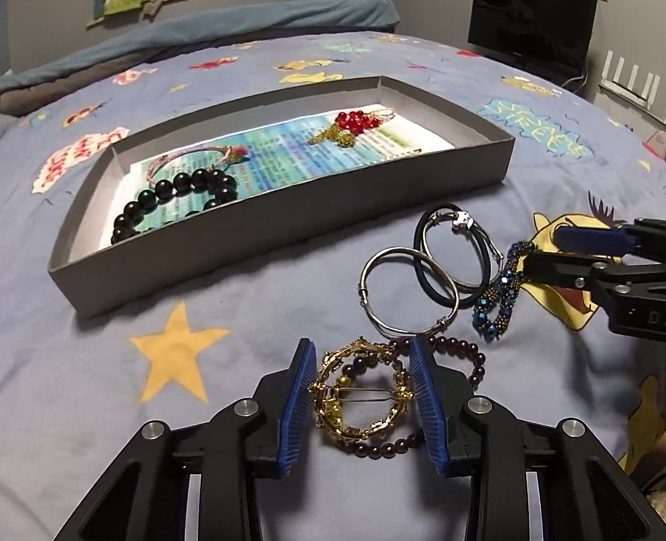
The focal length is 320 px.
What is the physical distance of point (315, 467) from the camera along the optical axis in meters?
0.105

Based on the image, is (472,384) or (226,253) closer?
(472,384)

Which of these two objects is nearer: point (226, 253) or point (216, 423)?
point (216, 423)

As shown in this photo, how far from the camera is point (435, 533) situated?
85 mm

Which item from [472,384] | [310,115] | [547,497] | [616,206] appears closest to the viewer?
[547,497]

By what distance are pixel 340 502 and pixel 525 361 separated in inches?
4.18

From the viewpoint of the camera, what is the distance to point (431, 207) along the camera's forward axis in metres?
0.180

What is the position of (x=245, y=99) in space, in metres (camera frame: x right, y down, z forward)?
(-0.088, -0.163, 0.271)

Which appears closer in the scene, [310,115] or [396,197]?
[396,197]

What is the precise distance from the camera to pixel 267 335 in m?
0.137

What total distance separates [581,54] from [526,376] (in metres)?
1.520

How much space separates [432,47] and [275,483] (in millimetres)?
1034

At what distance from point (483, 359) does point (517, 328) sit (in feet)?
0.095

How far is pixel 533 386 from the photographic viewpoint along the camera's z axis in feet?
0.404

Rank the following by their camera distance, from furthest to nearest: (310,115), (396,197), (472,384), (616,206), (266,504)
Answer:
1. (310,115)
2. (616,206)
3. (396,197)
4. (472,384)
5. (266,504)

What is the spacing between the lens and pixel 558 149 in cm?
28.1

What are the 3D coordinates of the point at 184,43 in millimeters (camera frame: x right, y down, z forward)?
(-545, -786, 831)

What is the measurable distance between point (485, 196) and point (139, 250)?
0.206m

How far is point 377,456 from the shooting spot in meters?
0.107

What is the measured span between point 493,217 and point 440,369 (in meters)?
0.131

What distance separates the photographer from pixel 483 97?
38.0cm

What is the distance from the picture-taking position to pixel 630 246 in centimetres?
13.1

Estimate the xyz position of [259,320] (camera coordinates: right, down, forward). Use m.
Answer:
(-0.033, 0.022, 0.141)
